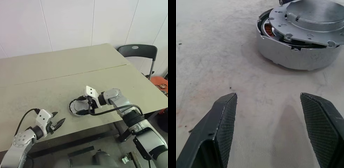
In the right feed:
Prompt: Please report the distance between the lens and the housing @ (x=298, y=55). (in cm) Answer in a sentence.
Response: The housing @ (x=298, y=55) appears at a camera distance of 11 centimeters.

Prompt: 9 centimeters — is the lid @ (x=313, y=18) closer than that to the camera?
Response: no

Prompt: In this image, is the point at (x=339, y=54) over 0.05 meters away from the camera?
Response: yes

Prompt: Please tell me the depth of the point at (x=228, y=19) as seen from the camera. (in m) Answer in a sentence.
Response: The camera is separated from the point at (x=228, y=19) by 0.18 meters.

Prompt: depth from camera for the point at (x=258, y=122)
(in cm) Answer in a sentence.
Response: The camera sees the point at (x=258, y=122) at a depth of 9 centimeters.

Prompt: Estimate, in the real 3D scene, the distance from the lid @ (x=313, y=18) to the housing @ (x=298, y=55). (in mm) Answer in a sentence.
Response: The 3D distance between the lid @ (x=313, y=18) and the housing @ (x=298, y=55) comes to 45 millimeters.

